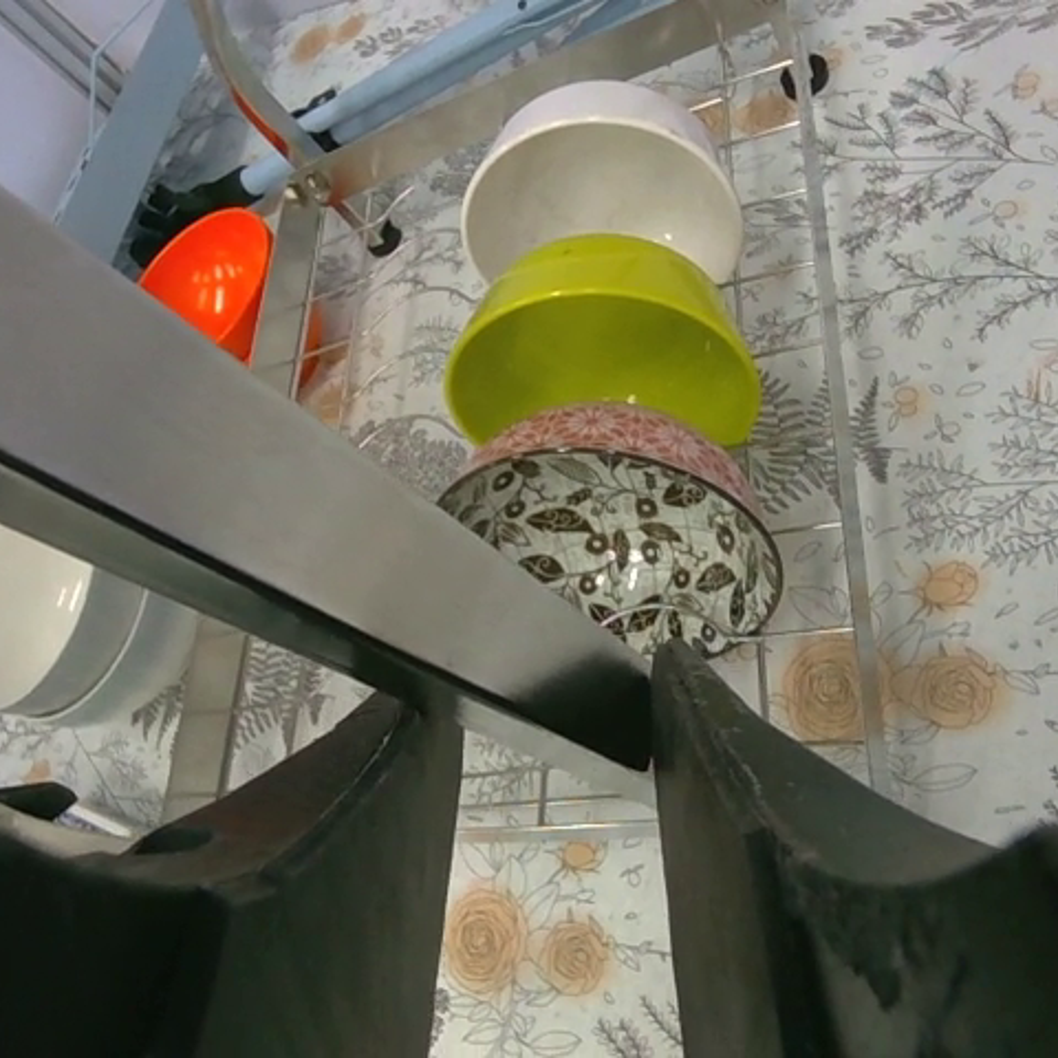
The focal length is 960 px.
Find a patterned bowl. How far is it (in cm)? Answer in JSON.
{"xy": [631, 538], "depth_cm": 28.8}
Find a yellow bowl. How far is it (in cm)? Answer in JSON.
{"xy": [600, 325], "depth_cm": 32.2}
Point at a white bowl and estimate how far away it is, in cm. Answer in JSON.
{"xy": [600, 166], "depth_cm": 36.5}
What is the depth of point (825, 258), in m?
0.424
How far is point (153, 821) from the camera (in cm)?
49.1
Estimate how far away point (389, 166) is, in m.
0.590
